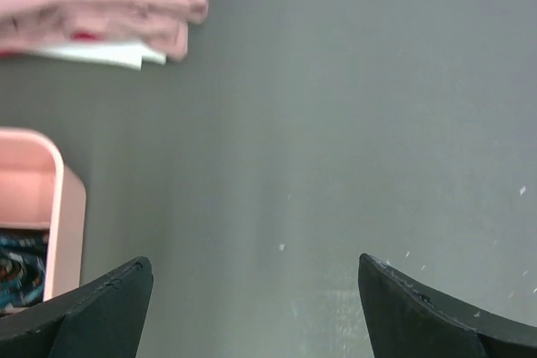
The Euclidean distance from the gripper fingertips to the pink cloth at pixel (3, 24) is 12.3 inches.
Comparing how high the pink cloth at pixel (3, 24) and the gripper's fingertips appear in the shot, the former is higher.
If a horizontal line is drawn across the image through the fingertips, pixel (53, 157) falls above it.
